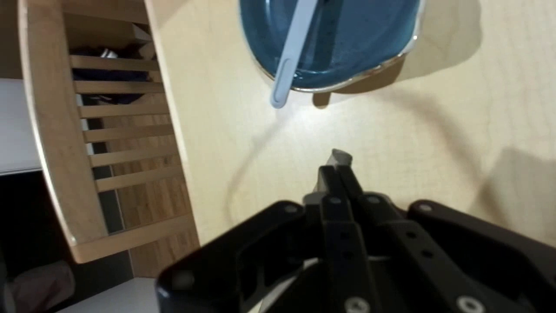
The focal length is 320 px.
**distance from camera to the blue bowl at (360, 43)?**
0.283 m.

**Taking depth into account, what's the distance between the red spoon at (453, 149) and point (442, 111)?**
Not in view.

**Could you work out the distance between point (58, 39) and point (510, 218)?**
0.701 m.

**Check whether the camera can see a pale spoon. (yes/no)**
Yes.

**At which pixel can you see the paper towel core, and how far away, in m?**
Not in the image.

